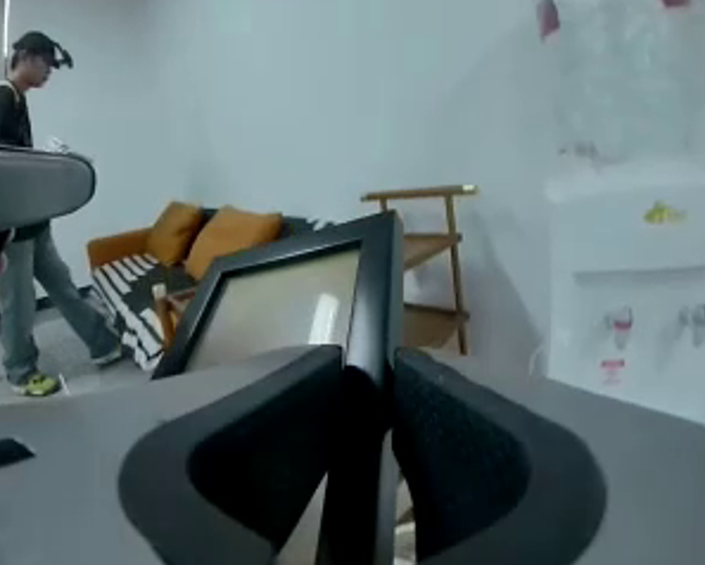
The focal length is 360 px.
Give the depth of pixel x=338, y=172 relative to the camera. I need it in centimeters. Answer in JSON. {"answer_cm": 128}
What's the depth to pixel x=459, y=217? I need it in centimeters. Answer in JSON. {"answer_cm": 101}
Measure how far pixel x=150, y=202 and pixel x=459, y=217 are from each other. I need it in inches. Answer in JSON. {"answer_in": 103}
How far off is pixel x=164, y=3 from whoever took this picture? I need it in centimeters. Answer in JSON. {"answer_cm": 191}
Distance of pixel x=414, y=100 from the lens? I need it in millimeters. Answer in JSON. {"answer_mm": 958}
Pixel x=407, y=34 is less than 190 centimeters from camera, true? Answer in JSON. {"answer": true}
